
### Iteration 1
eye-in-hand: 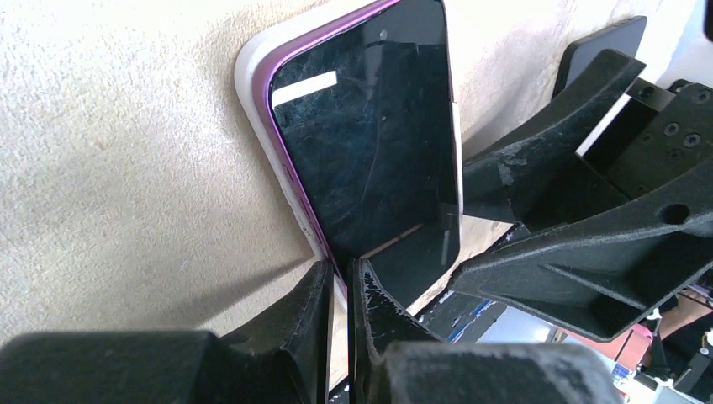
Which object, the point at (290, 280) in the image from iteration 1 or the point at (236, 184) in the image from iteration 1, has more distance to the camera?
the point at (290, 280) in the image from iteration 1

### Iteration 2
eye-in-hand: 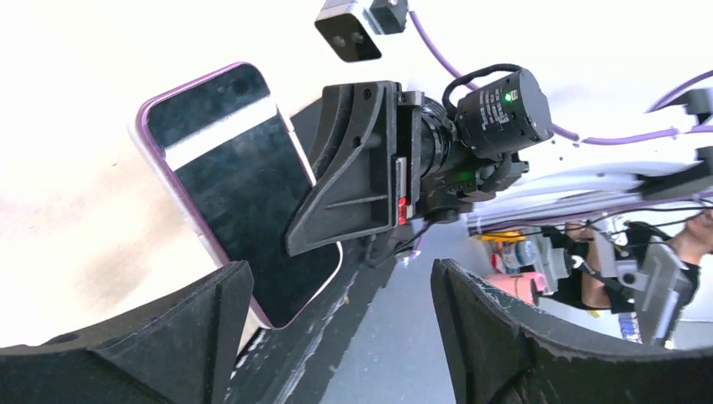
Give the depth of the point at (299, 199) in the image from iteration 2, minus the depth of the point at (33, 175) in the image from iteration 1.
13.9 centimeters
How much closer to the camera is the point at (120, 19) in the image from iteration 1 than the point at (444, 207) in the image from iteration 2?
39.6 centimeters

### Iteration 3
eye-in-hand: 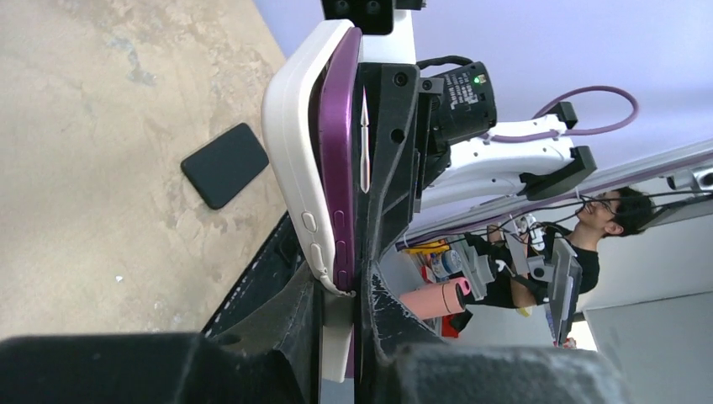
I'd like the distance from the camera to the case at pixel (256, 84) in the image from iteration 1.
9.8 centimeters
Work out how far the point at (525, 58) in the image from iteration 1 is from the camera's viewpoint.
21.6 centimeters
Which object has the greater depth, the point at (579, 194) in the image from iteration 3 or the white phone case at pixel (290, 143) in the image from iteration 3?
the point at (579, 194) in the image from iteration 3
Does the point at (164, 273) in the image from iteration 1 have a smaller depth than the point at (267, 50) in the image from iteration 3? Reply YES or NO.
YES
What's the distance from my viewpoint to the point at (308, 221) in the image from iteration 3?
9.6 centimeters
